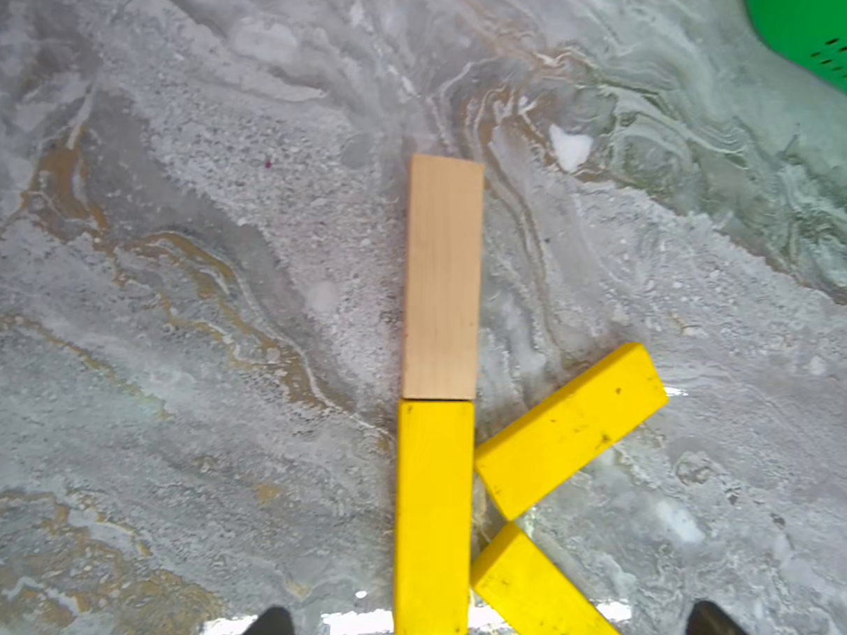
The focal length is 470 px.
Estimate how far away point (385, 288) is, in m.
0.194
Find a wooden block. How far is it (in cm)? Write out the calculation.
Position in the image: (444, 181)
Endpoints: (407, 276), (479, 279)
Size in the image = √((479 − 407)² + (279 − 276)²) = 72 px
Physical size ≈ 2.9 cm
Distance = focal length × physical size / size in the image = 470 × 2.9 / 72 = 18.9 cm
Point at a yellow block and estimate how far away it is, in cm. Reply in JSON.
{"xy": [518, 580], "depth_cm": 19.9}
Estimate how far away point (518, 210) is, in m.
0.209
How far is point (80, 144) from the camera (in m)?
0.164
